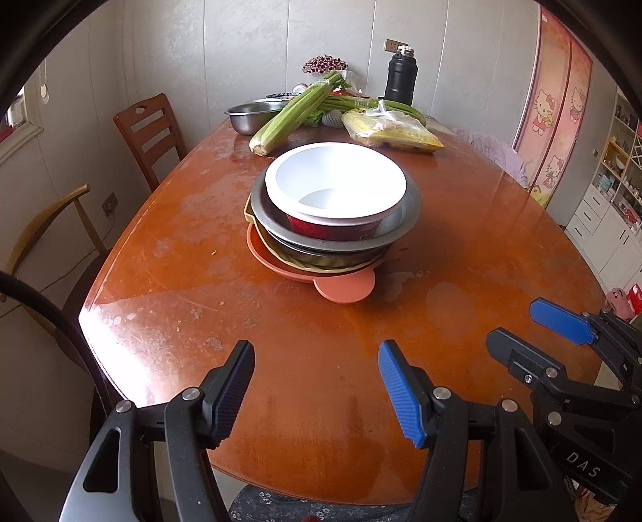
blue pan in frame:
No.
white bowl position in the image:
335,185
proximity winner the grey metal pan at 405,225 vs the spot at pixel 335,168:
grey metal pan at 405,225
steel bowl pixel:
251,117
